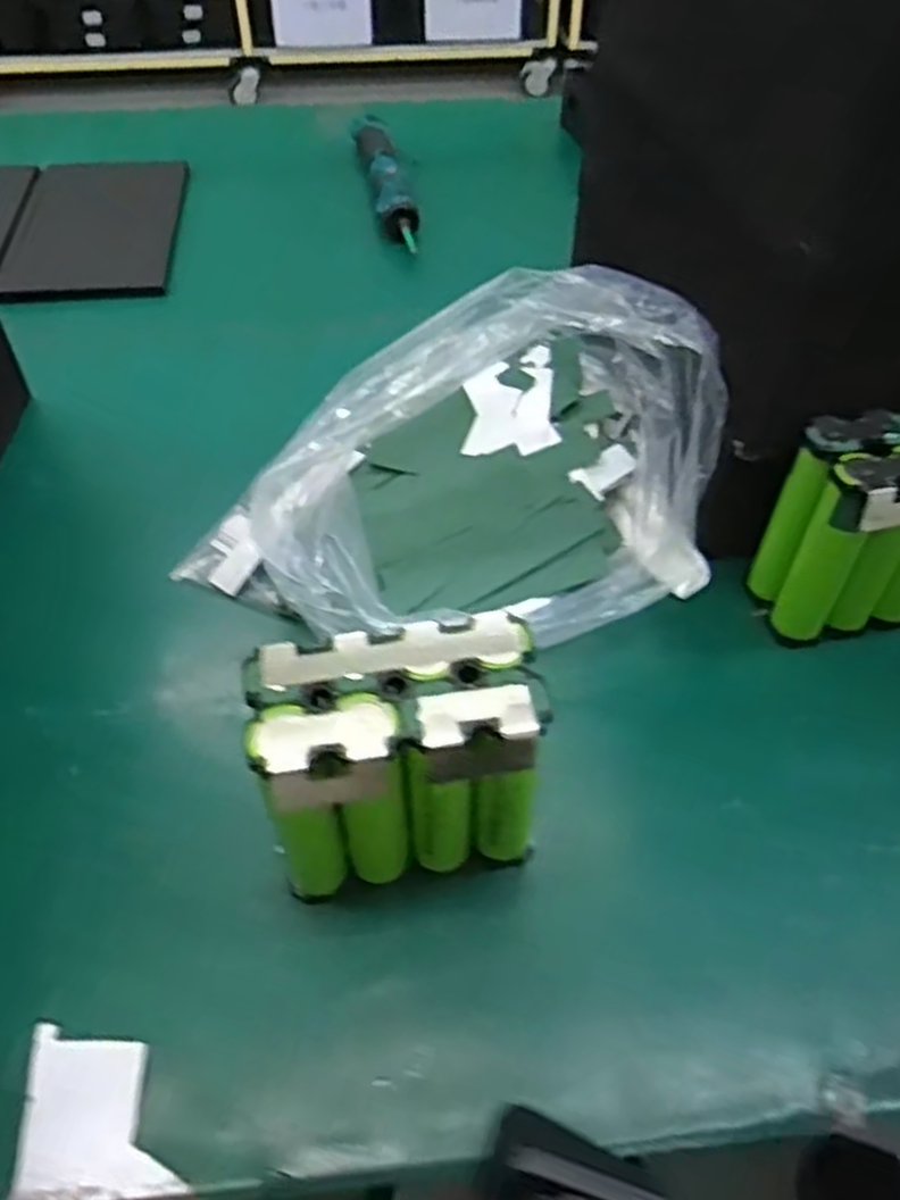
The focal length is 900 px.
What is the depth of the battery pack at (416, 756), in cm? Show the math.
Endpoints: (252, 771), (551, 714)
True size ≈ 15.8 cm
Apparent size = sqrt((551 - 252)^2 + (771 - 714)^2) = 304 px
Distance from the camera = focal length * true size / apparent size = 900 * 15.8 / 304 = 46.8 cm
